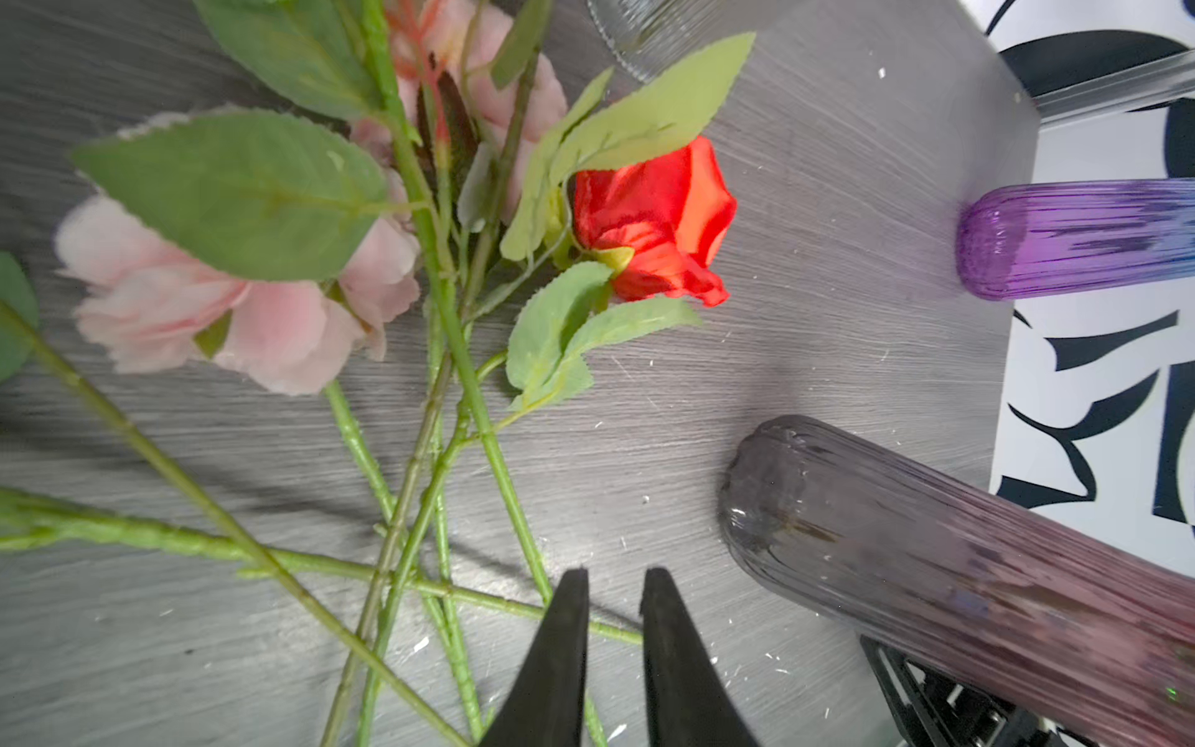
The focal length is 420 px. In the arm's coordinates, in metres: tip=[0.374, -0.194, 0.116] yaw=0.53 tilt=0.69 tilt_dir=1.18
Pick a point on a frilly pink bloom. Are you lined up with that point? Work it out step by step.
Frilly pink bloom: at (193, 304)
Spot straight below the gripper: (512, 503)
Gap right in the picture ≈ -0.076 m
Gap up in the picture ≈ 0.062 m
Picture right, in the arm's axes = (cos(yaw), sin(yaw)) = (cos(0.53), sin(0.53)) = (0.863, 0.506)
Picture up, in the arm's axes = (-sin(yaw), cos(yaw)) = (-0.506, 0.863)
Move = gap right · picture right + gap up · picture up = -0.076 · (0.863, 0.506) + 0.062 · (-0.506, 0.863) = (-0.097, 0.015) m
Goal = tip + move = (0.374, -0.194) + (-0.097, 0.015) = (0.277, -0.179) m
Length of the move = √((-0.097)² + 0.015²) = 0.098 m
Lined up (within 0.02 m)? 0.098 ≥ 0.02, so no
